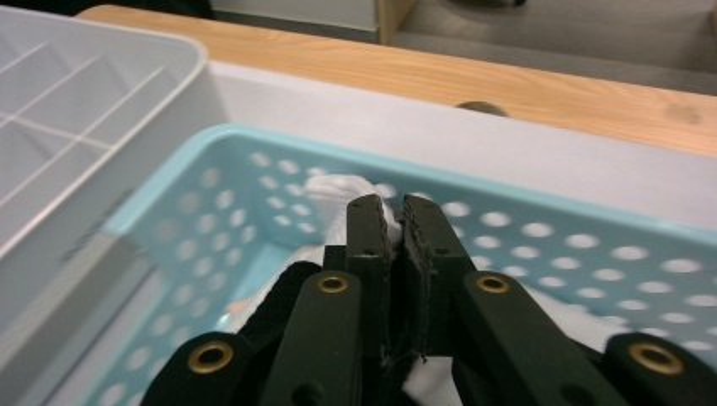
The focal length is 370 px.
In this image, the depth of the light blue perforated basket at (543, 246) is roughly 0.139 m.
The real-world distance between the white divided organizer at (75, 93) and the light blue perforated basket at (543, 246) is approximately 0.311 m.
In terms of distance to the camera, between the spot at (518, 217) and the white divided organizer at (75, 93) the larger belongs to the white divided organizer at (75, 93).
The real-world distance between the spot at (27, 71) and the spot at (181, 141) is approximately 0.182 m.
